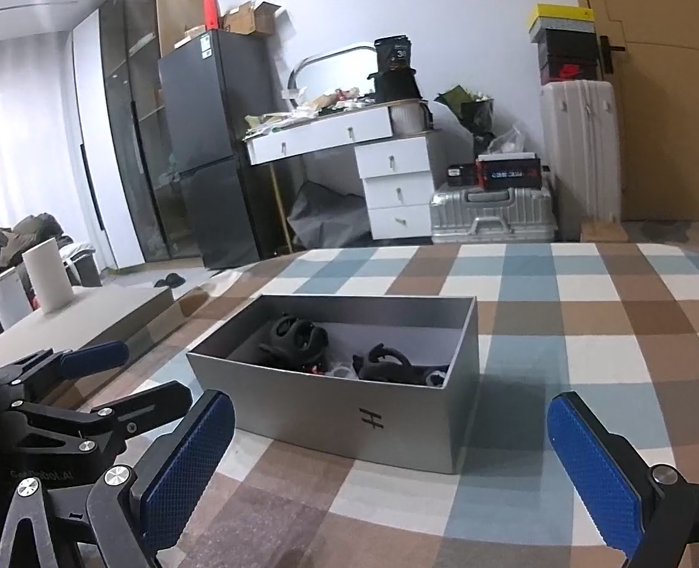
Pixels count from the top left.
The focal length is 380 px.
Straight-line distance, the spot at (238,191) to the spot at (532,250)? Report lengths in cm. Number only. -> 181
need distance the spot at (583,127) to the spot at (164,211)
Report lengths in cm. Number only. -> 258
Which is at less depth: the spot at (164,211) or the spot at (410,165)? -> spot at (410,165)
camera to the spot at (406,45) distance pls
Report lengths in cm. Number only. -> 140
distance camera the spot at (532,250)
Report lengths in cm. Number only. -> 45
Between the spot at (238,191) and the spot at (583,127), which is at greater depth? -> spot at (238,191)
